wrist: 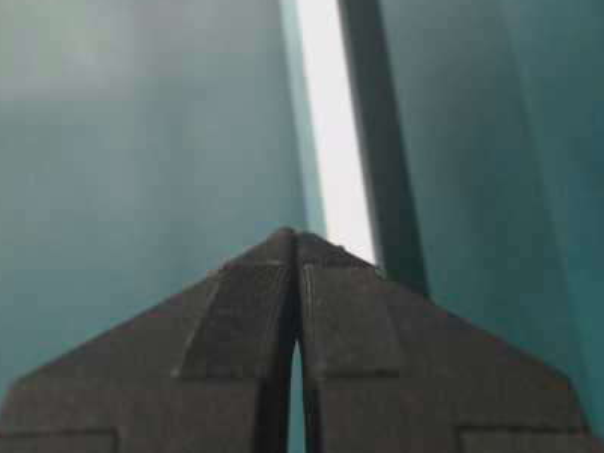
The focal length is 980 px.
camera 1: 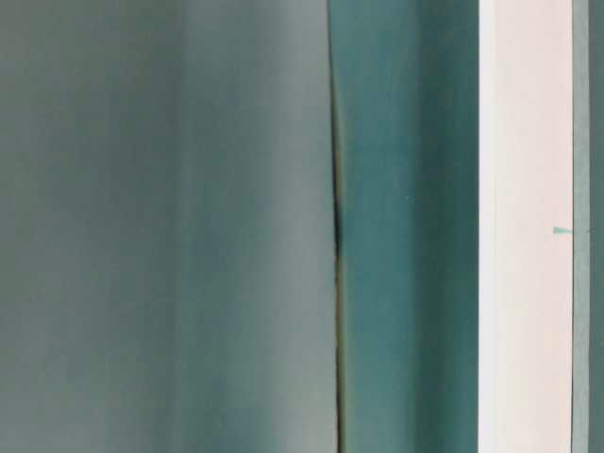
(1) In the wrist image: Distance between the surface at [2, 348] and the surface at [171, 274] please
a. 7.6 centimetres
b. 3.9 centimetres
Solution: a
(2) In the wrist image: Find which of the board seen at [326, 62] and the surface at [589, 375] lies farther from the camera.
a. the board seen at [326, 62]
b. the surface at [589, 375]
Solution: a
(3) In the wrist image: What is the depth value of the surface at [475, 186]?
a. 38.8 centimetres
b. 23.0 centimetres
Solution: a
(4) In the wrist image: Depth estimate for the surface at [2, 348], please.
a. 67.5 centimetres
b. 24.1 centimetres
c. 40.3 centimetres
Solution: c
